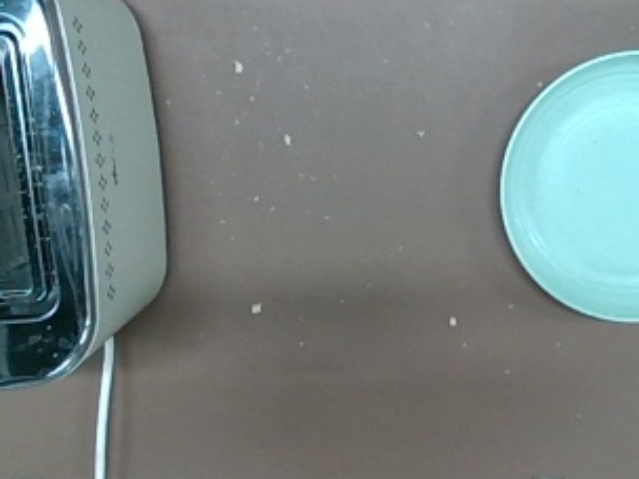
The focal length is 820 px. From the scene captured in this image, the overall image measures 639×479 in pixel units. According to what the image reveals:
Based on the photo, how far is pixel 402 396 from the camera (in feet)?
2.105

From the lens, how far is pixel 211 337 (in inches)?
25.35

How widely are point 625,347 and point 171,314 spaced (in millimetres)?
351

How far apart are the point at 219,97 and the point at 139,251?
13.9 cm

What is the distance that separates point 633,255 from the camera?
604 millimetres

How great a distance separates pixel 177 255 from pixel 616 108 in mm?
348

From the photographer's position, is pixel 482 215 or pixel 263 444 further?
pixel 263 444

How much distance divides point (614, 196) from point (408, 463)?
26.1cm

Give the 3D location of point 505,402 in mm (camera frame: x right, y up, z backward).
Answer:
(145, -126, -637)

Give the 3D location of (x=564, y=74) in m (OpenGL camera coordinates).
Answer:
(0.181, 0.122, -0.591)

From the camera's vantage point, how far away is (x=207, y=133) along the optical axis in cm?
61.6

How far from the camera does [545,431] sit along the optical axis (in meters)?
0.639

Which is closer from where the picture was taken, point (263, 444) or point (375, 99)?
point (375, 99)

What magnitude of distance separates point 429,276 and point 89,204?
0.903 ft

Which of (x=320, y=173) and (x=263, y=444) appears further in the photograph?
(x=263, y=444)

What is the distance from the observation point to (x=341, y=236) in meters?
0.623

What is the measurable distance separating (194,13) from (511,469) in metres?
0.429

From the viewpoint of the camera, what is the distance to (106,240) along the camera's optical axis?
1.566 feet

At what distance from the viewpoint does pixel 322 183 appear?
2.025ft

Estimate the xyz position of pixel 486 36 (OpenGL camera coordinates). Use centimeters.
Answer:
(12.4, 15.0, -59.0)

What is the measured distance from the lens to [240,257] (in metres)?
0.631
